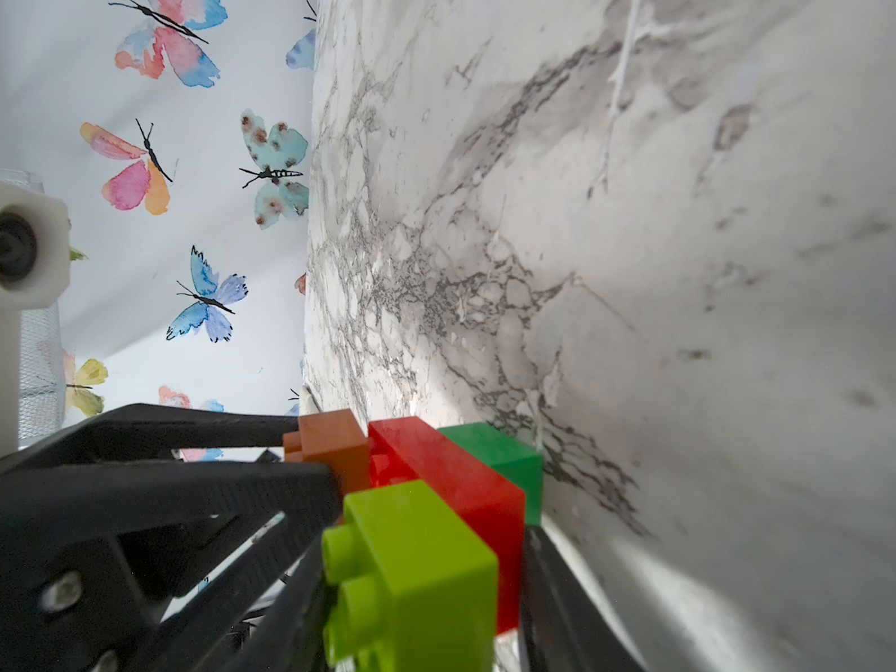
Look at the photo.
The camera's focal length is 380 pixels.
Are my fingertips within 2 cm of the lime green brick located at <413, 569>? No.
